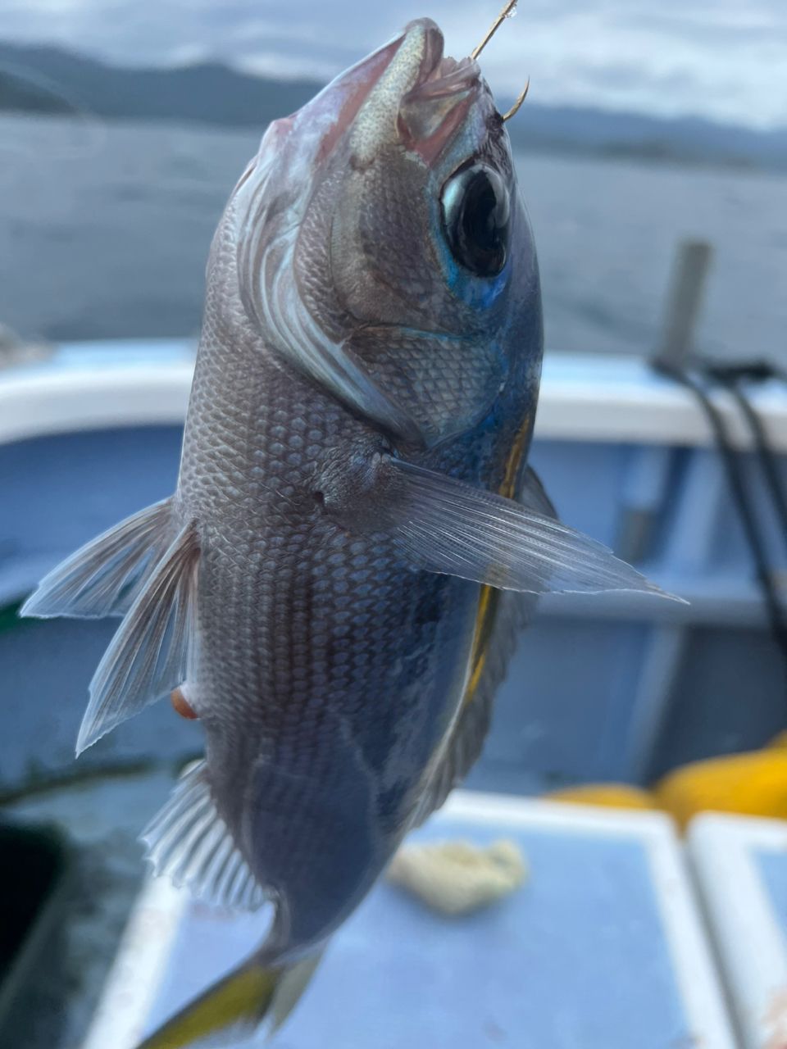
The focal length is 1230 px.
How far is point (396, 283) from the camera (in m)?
0.47
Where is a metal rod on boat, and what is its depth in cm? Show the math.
Pixel: (683, 302)
Opposite edges: (670, 365), (698, 240)
Span in the image = √((698 − 670)² + (365 − 240)²) = 128 px
Physical span ≈ 17.0 cm
Distance from the camera = focal length × physical span ÷ span in the image = 1230 × 17.0 ÷ 128 = 163.4 cm
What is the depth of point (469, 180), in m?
0.47
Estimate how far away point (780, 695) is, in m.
1.65
